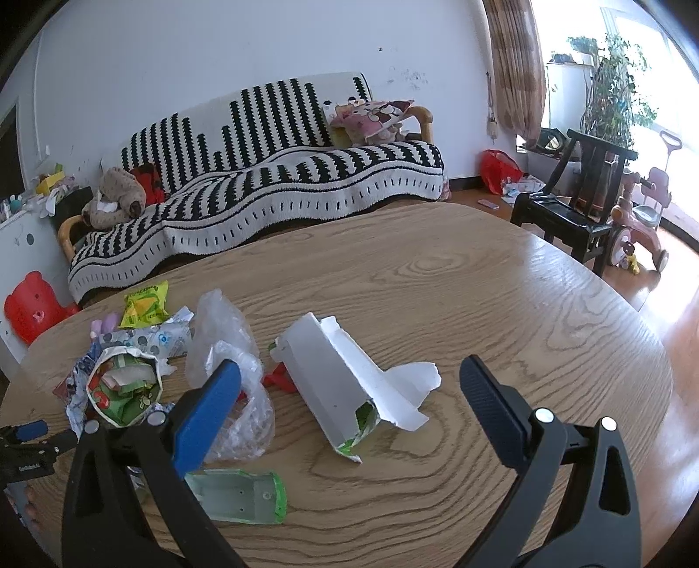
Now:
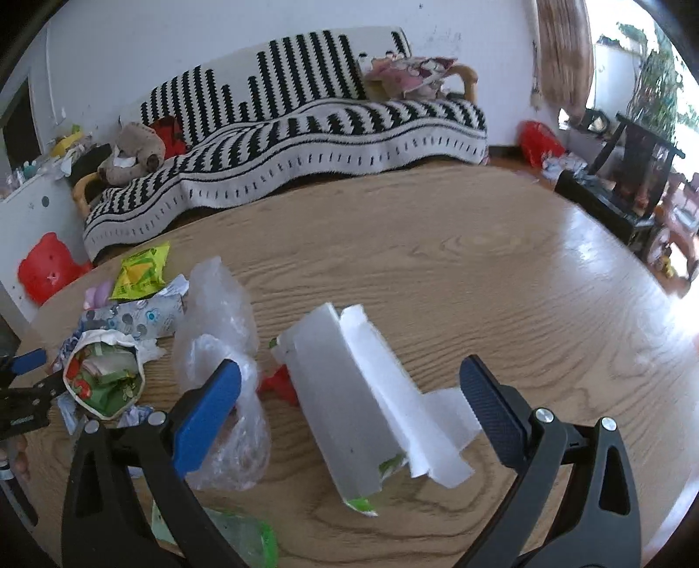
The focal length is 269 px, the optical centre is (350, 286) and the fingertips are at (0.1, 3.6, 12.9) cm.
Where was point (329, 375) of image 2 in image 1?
[317, 361]
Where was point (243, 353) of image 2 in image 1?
[250, 353]
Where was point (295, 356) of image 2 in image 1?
[289, 351]
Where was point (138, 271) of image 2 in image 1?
[145, 304]
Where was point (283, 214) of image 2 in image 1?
[264, 257]
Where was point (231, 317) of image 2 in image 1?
[239, 328]
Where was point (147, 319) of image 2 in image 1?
[160, 341]
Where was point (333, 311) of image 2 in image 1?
[314, 318]
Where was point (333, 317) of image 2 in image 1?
[315, 321]
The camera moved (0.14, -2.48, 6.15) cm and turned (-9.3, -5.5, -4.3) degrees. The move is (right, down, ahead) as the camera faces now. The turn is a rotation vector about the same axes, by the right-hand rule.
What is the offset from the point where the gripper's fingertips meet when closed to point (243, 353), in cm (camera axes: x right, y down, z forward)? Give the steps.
In image 1: (250, 353)
Lens distortion: small
With the camera's turn undone = (250, 353) rotated by (9.3, 5.5, 4.3) degrees = (278, 300)
Parallax in y = 300 - 353 = -53 px
Pixels from centre = 300 - 286 = 14 px
Depth = (focal length * move down - pixels from centre * move ahead) / parallax = (269 * (-2.48) - 14 * 6.15) / (-53) = (-667.12 - 86.1) / (-53) = -753.22 / (-53) = 14.2 cm
Right of the camera: about -6.2 cm
Down from the camera: about 3.8 cm
From the fingertips = (right, down, depth) - fingertips = (-6.2, 3.8, 14.2) - (0.1, 3.6, 12.9) = (-6.3, 0.2, 1.3) cm
If I closed now, would that point be between the fingertips? no
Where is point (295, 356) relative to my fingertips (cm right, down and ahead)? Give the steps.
In image 1: (289, 351)
Lens distortion: small
With the camera's turn undone = (289, 351) rotated by (9.3, 5.5, 4.3) degrees = (314, 302)
Parallax in y = 302 - 356 = -54 px
Pixels from centre = 302 - 286 = 16 px
Depth = (focal length * move down - pixels from centre * move ahead) / parallax = (269 * (-2.48) - 16 * 6.15) / (-54) = (-667.12 - 98.4) / (-54) = -765.52 / (-54) = 14.2 cm
Right of the camera: about -3.1 cm
Down from the camera: about 3.8 cm
From the fingertips = (right, down, depth) - fingertips = (-3.1, 3.8, 14.2) - (0.1, 3.6, 12.9) = (-3.2, 0.2, 1.3) cm
If I closed now, would that point be between the fingertips? maybe
